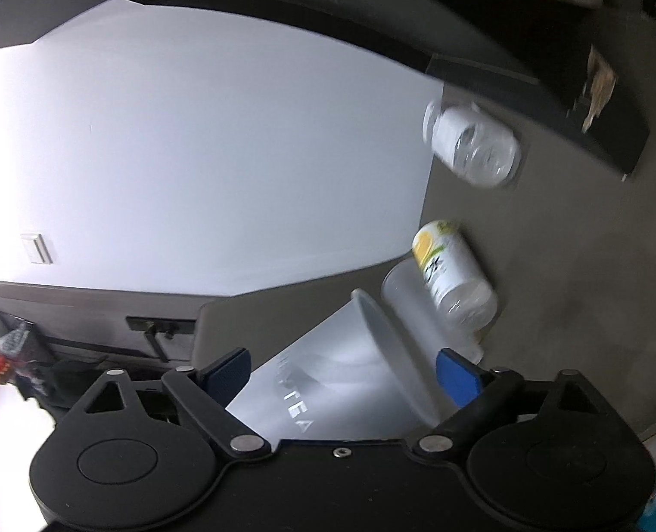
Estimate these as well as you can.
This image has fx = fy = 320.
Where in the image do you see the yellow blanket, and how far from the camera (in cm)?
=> no yellow blanket in this image
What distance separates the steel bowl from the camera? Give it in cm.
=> steel bowl not visible
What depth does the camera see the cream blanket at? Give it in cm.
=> cream blanket not visible
